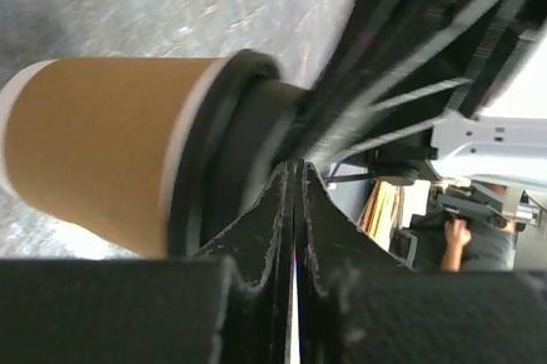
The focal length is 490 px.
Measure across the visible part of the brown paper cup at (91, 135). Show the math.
True span: about 6.2 cm
Edges: (66, 220), (116, 57)
Apparent span = sqrt((116 - 66)^2 + (220 - 57)^2) = 170 px
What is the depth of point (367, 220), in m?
0.934
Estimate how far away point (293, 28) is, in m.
0.474
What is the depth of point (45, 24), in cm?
20.1
